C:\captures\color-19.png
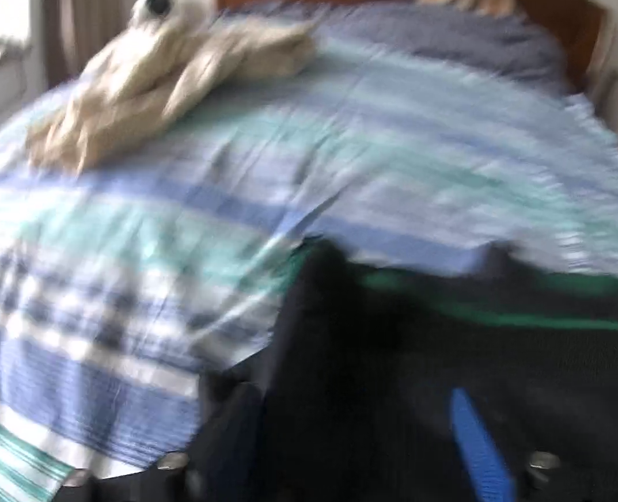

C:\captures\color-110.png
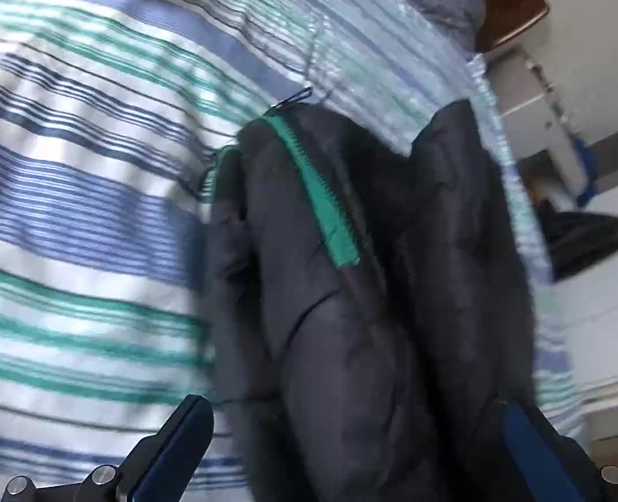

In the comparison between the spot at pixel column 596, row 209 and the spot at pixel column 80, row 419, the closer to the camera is the spot at pixel column 80, row 419.
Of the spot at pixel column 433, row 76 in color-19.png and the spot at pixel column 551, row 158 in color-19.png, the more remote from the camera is the spot at pixel column 433, row 76 in color-19.png.
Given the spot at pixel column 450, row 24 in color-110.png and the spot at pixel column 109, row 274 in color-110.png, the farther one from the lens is the spot at pixel column 450, row 24 in color-110.png.
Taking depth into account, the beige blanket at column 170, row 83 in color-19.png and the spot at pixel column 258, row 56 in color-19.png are 19.6 centimeters apart.
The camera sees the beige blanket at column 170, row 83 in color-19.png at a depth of 50.8 centimeters.
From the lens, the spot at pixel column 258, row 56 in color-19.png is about 62.2 centimeters away.
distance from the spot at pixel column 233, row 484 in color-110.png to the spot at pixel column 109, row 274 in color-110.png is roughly 11.8 centimeters
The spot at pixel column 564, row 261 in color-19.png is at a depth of 32.9 centimeters.
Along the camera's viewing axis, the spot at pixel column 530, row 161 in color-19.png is 52.5 centimeters out.
